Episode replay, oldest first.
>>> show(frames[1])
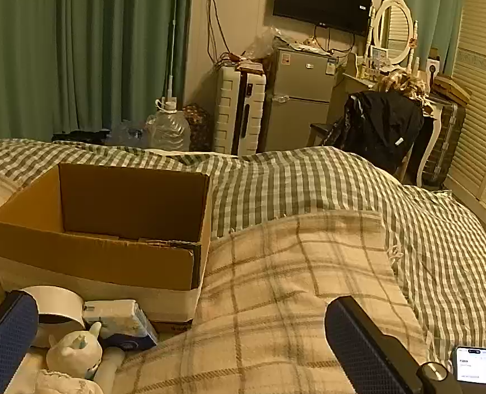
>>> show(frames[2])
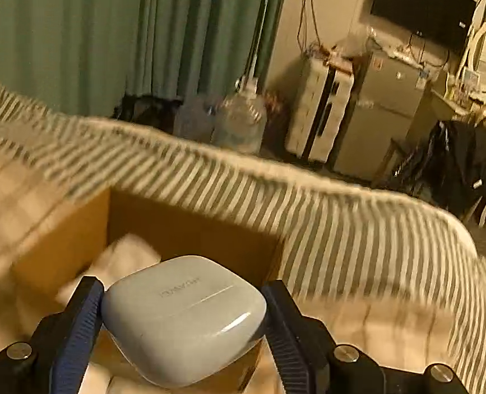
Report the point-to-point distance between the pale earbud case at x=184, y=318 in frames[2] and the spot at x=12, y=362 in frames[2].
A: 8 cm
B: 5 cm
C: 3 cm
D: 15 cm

B

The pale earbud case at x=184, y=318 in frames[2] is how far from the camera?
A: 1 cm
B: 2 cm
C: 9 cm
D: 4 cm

C

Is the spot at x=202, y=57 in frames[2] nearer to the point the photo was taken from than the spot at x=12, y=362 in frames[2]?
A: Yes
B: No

B

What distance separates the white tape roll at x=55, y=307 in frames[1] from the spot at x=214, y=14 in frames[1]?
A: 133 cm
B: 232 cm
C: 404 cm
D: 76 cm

B

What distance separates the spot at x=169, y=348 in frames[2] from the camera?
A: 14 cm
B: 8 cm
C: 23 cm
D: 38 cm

B

